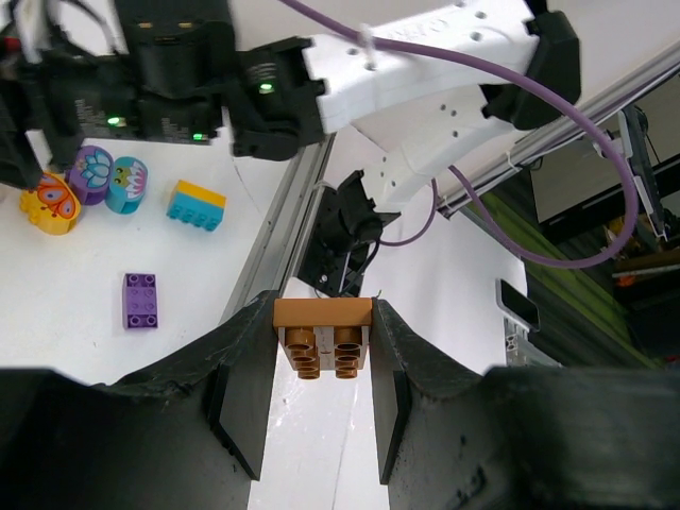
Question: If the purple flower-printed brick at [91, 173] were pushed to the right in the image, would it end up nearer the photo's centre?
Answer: yes

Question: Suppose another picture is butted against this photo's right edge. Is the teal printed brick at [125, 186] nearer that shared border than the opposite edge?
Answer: no

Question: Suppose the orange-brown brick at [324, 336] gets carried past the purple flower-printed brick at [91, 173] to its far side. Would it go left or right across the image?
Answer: left

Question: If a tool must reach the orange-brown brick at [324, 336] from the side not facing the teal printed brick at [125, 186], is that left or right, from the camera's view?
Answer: right

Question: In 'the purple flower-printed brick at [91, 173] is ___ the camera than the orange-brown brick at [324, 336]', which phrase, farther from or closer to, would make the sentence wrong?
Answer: closer to

